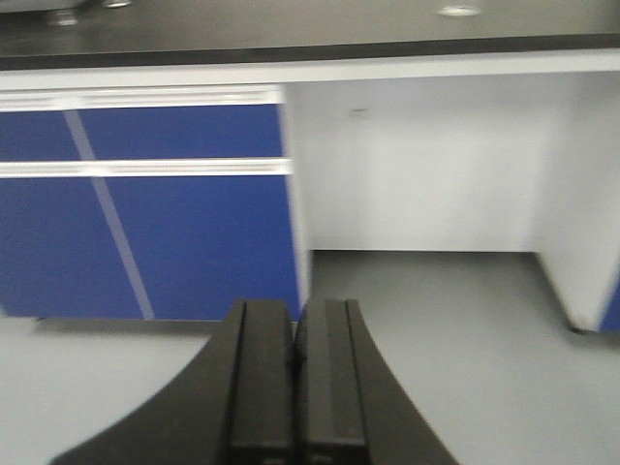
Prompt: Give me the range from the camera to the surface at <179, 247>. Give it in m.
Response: 1.027

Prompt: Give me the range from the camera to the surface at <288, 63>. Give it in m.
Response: 0.792

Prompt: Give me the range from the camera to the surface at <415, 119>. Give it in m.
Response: 1.164

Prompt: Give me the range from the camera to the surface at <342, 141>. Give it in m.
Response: 1.226

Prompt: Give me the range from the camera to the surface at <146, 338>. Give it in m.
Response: 1.271

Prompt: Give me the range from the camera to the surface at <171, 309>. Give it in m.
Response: 1.139

